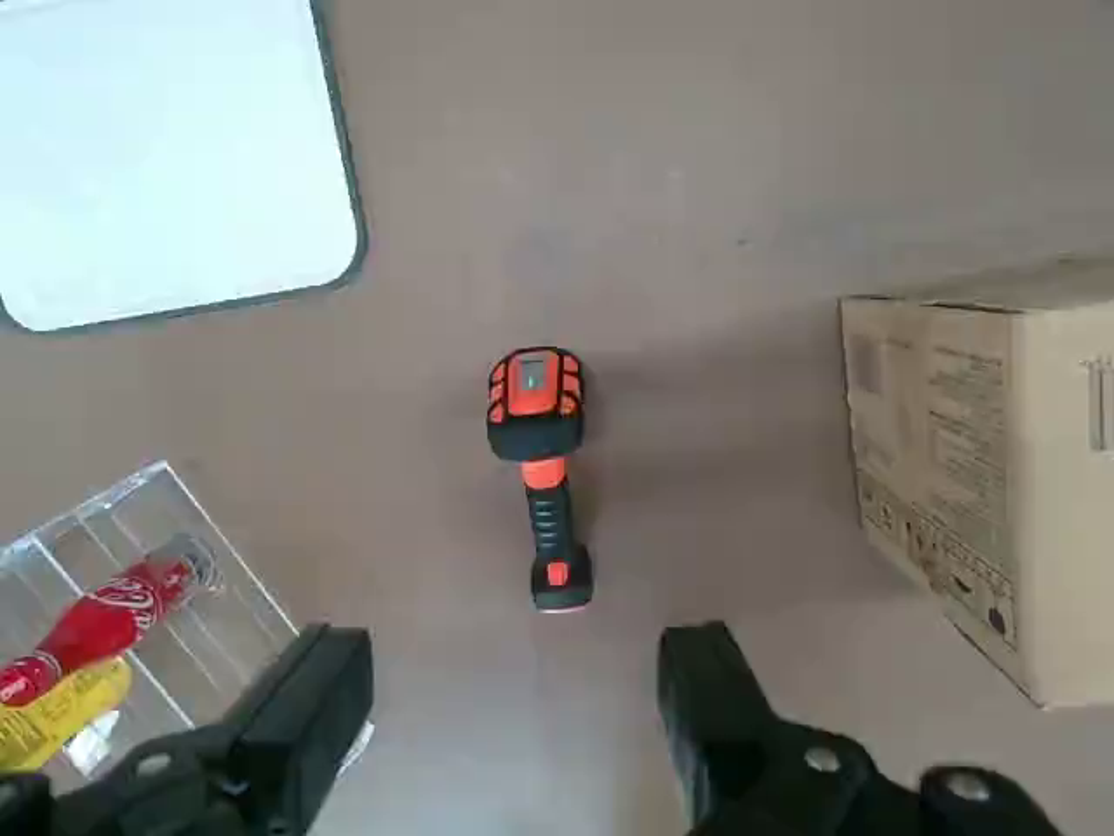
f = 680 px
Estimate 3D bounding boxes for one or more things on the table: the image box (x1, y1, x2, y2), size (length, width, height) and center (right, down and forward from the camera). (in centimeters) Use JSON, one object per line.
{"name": "orange black handheld tool", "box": [487, 347, 594, 611], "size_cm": [19.6, 6.8, 9.5], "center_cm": [-0.3, 4.7, 51.4]}

